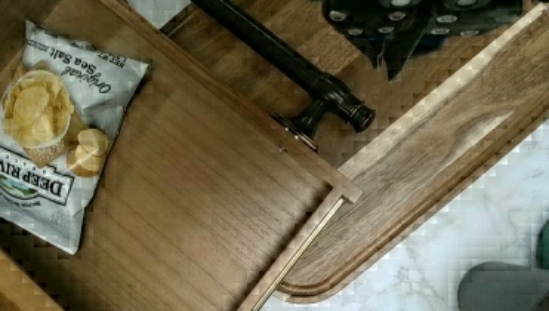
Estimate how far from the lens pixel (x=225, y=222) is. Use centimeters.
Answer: 42.7 centimeters or so.
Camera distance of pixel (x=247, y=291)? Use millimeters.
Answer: That's 419 millimeters.
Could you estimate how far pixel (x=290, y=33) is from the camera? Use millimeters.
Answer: Pixel (x=290, y=33) sits about 458 millimeters away.
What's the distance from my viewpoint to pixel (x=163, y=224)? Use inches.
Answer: Depth: 17.0 inches.
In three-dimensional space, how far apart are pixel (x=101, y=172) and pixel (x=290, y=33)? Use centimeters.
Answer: Estimated: 22.6 centimeters.
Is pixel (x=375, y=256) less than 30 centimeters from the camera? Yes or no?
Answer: No.
